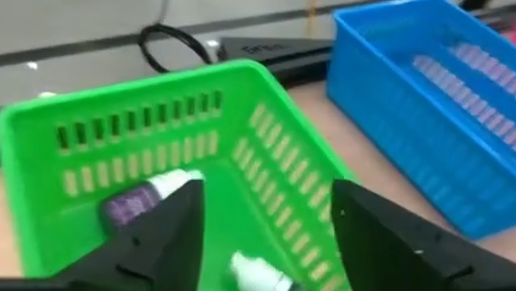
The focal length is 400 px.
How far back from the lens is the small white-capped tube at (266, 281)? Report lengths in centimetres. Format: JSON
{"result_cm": 15.5}

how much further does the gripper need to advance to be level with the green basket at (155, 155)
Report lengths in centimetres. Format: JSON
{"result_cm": 7.1}

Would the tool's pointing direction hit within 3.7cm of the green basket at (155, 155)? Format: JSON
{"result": false}

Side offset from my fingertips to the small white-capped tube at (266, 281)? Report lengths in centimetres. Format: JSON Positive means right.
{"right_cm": 0.4}

